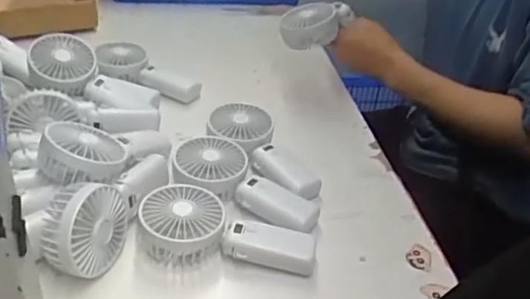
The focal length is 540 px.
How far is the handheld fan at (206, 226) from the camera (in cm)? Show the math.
Endpoints: (139, 220), (314, 236)
Actual size: about 18.7 cm
Size in the image = sqrt((314 - 139)^2 + (236 - 220)^2) = 176 px
Distance = focal length * actual size / size in the image = 540 * 18.7 / 176 = 57.4 cm
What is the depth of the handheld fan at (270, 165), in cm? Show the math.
Endpoints: (214, 109), (320, 190)
Actual size: about 17.1 cm
Size in the image = sqrt((320 - 214)^2 + (190 - 109)^2) = 133 px
Distance = focal length * actual size / size in the image = 540 * 17.1 / 133 = 69.4 cm
